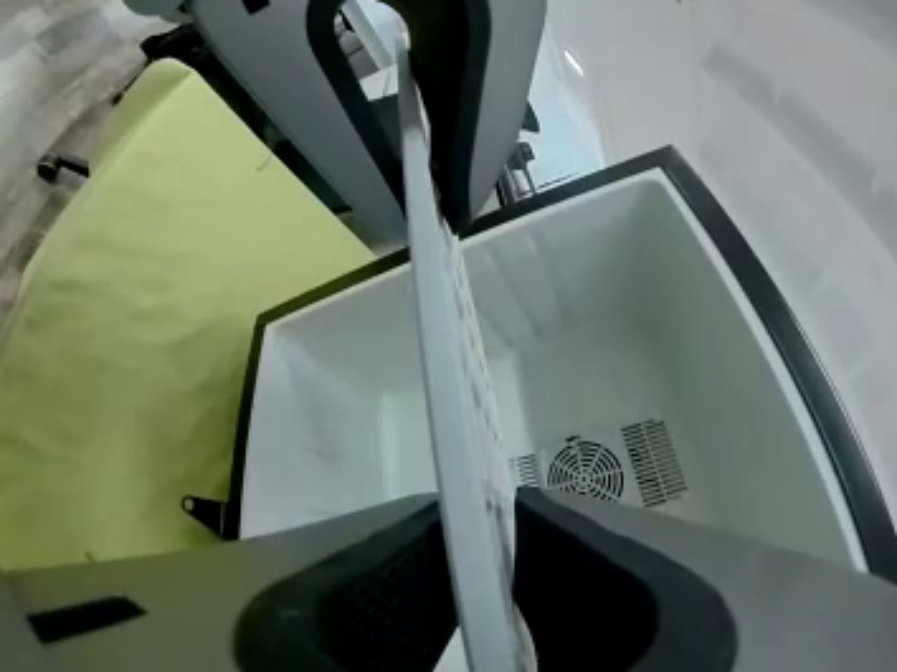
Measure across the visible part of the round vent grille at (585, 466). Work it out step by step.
True size ≈ 7.9 cm
Endpoints: (552, 459), (624, 476)
Apparent size = √((624 − 552)² + (476 − 459)²) = 74 px
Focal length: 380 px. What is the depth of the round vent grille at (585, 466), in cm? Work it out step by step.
Depth = focal length × true size ÷ apparent size = 380 × 7.9 ÷ 74 = 40.6 cm
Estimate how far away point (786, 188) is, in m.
3.029
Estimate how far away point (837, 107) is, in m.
2.112
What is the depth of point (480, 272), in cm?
35.7
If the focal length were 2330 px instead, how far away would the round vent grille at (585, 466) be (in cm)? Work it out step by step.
Depth = focal length × true size ÷ apparent size = 2330 × 7.9 ÷ 74 = 248.7 cm
